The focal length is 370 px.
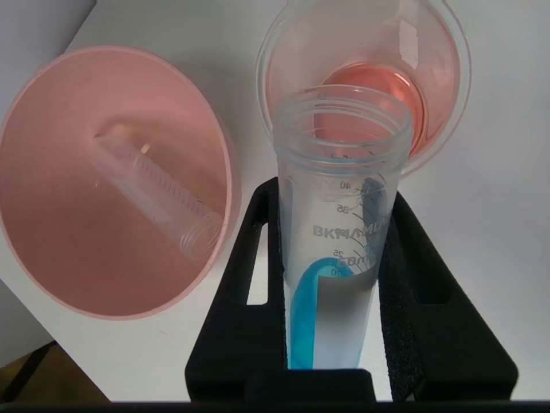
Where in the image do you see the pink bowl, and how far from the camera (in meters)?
(58, 241), 0.242 meters

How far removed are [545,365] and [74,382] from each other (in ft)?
4.520

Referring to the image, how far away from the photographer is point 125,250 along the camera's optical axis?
262 mm

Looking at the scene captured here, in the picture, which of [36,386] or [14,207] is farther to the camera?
[36,386]

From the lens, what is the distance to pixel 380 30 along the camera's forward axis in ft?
0.768

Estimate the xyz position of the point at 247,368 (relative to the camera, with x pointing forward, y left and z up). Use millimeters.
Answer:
(67, 5, -29)

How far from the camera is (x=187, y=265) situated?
239mm

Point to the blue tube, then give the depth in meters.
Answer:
[335, 229], 0.095 meters

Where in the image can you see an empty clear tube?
(155, 190)

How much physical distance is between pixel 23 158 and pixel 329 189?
0.722ft

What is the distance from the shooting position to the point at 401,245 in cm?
9.8

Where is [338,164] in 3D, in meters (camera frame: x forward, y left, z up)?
(0.087, -0.015, 0.010)

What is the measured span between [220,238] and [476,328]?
0.136 m

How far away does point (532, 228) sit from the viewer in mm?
219

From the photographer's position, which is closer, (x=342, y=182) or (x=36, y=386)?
(x=342, y=182)

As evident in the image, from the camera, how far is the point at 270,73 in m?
0.254

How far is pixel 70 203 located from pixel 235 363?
9.11 inches

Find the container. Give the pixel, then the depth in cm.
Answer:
(447, 86), 22.6 cm

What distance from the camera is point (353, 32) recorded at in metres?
0.238

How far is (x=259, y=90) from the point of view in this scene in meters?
0.253

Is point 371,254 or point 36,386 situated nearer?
point 371,254
